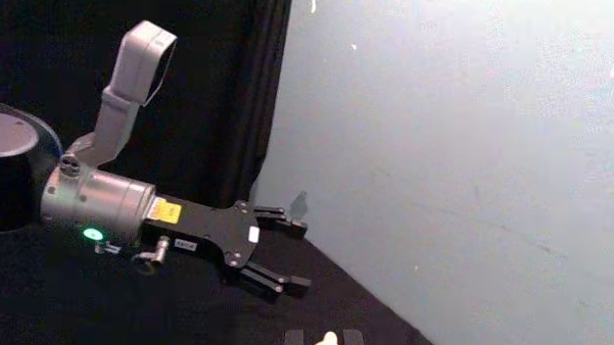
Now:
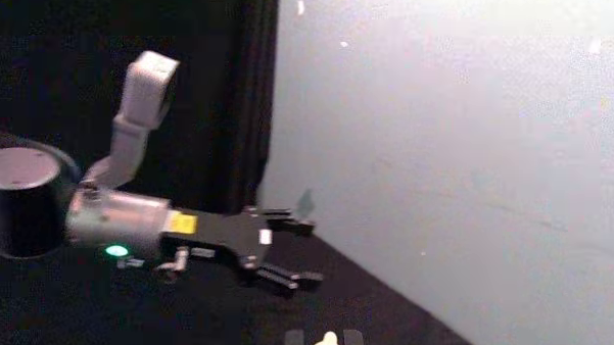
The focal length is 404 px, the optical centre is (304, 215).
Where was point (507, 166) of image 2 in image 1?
[511, 186]
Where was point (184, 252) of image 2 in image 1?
[165, 243]
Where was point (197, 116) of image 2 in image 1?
[197, 107]
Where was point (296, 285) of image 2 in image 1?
[282, 289]
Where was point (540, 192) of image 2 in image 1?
[544, 215]
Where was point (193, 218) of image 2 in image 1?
[179, 208]
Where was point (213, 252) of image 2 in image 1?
[195, 245]
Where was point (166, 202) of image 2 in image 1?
[150, 187]
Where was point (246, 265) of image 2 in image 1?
[230, 263]
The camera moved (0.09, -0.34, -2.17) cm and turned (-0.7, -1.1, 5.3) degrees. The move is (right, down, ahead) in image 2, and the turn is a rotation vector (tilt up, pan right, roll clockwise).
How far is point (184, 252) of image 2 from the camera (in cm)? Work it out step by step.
Same point in image 1: (165, 243)
Lens distortion: small
Corrected for the turn = (165, 243) rotated by (0.7, 1.1, -5.3) degrees = (177, 250)
Parallax in x = 177 - 184 = -7 px, too small to triangulate
Depth by eye: about 35.3 cm
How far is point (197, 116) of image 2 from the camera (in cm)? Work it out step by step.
Same point in image 1: (197, 107)
Lens distortion: small
Corrected for the turn = (197, 107) rotated by (0.7, 1.1, -5.3) degrees = (195, 112)
Parallax in y = 112 - 116 = -4 px, too small to triangulate
Depth by eye: about 94.4 cm
